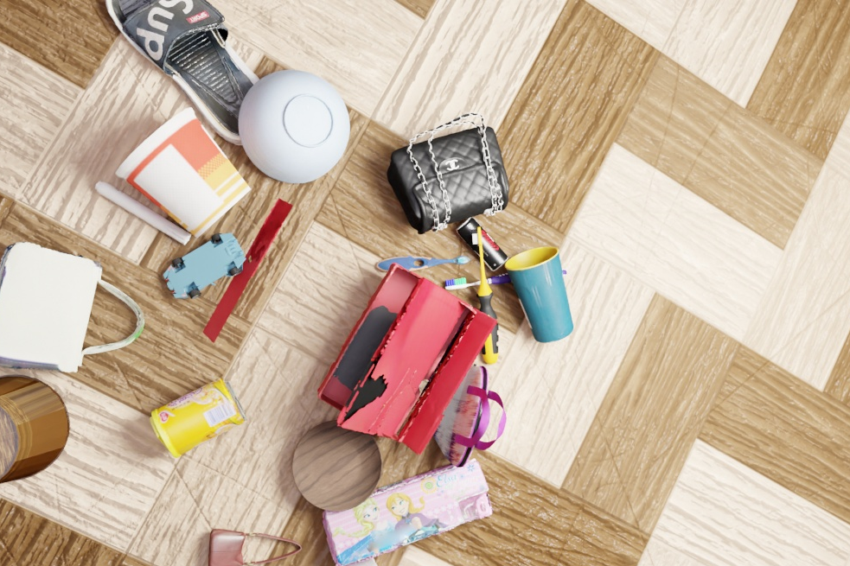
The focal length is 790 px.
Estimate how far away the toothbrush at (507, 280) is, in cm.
114.8
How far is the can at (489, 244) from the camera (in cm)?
113.2
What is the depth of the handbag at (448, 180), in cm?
107.6
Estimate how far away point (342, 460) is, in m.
1.053
